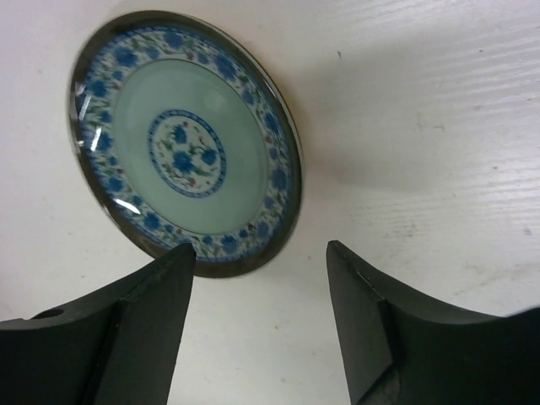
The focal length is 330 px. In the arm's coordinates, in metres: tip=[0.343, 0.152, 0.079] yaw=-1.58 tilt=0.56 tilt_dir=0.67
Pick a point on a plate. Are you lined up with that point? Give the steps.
Plate: pixel (186, 141)
Spot straight below the gripper: (284, 216)
Gap right in the image ≈ -0.061 m
Gap up in the image ≈ 0.033 m
Image right, in the arm's axes = (cos(yaw), sin(yaw)) = (cos(-1.58), sin(-1.58)) = (-0.009, -1.000)
Image up, in the arm's axes = (-sin(yaw), cos(yaw)) = (1.000, -0.009)
Move = gap right × image right + gap up × image up = -0.061 × (-0.009, -1.000) + 0.033 × (1.000, -0.009) = (0.034, 0.061) m
Target = tip + move = (0.343, 0.152) + (0.034, 0.061) = (0.377, 0.213) m
Length of the move = √(0.034² + 0.061²) = 0.070 m
Lined up (within 0.02 m)? 0.070 ≥ 0.02, so no
